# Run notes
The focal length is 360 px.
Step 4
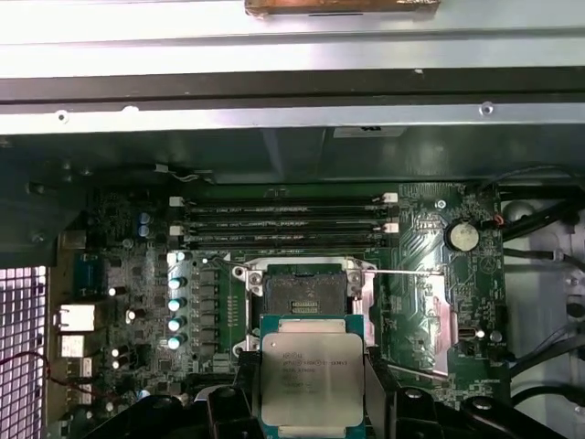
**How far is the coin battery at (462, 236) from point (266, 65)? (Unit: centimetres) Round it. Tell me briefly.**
Straight-line distance, the coin battery at (462, 236) to point (266, 65): 20 cm.

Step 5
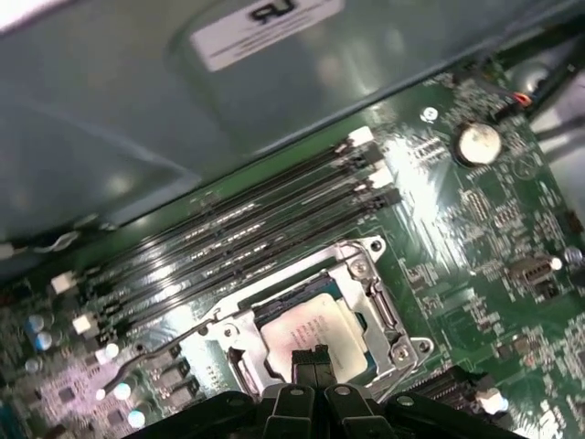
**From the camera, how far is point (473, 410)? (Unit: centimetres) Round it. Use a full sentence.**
The distance from the camera to point (473, 410) is 17 cm.

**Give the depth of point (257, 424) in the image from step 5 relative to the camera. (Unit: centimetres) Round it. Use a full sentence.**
From the lens, point (257, 424) in the image from step 5 is about 10 cm away.

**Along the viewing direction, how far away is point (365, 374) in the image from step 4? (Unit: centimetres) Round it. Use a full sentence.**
Relative to the camera, point (365, 374) in the image from step 4 sits at a depth of 15 cm.

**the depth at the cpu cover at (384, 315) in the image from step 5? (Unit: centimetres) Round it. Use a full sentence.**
The depth of the cpu cover at (384, 315) in the image from step 5 is 17 cm.

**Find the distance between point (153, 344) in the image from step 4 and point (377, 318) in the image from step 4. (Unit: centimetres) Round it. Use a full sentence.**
The estimated distance from point (377, 318) in the image from step 4 to point (153, 344) in the image from step 4 is 16 cm.

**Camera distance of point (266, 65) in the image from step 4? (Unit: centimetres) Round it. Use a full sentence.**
Point (266, 65) in the image from step 4 has a depth from the camera of 29 cm.

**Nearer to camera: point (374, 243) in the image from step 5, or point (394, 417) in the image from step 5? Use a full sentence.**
Checking point (374, 243) in the image from step 5 against point (394, 417) in the image from step 5, the one with less depth is point (394, 417) in the image from step 5.

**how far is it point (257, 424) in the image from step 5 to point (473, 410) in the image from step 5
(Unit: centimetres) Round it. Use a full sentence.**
From point (257, 424) in the image from step 5 to point (473, 410) in the image from step 5 it is 12 cm.

